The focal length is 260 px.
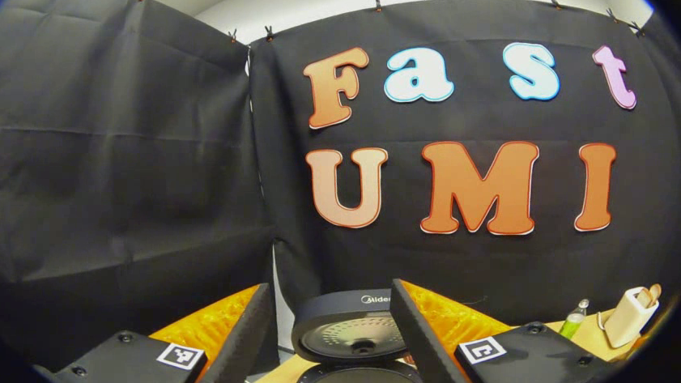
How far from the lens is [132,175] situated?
1.757 ft

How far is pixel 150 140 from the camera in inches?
23.40

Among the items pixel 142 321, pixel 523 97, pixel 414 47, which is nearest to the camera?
pixel 142 321

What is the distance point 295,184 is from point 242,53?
767 millimetres

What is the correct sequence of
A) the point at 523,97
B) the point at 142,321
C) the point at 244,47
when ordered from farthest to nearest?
the point at 244,47 > the point at 523,97 > the point at 142,321

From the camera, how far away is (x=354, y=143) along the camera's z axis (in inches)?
35.08

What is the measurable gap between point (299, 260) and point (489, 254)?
0.794m

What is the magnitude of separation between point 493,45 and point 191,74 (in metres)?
1.064

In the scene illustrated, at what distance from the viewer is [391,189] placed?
0.841m

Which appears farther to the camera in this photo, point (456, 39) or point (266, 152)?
point (266, 152)

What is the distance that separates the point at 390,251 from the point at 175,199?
73.1cm

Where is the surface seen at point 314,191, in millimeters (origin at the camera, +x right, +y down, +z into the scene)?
(-101, 1, 1009)

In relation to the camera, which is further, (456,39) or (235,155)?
(235,155)

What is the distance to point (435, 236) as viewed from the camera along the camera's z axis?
785 millimetres

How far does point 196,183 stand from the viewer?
76.6cm

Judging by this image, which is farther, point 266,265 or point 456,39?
point 266,265

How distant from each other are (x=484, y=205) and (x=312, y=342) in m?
0.622

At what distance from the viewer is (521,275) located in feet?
2.091

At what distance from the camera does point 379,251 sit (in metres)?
0.890

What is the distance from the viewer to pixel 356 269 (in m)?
0.945

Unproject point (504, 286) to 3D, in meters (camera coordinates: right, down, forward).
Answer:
(0.530, 0.355, 0.666)

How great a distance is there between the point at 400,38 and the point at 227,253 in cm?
109.3

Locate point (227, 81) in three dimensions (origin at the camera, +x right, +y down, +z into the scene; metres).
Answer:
(-0.474, -0.526, 0.930)
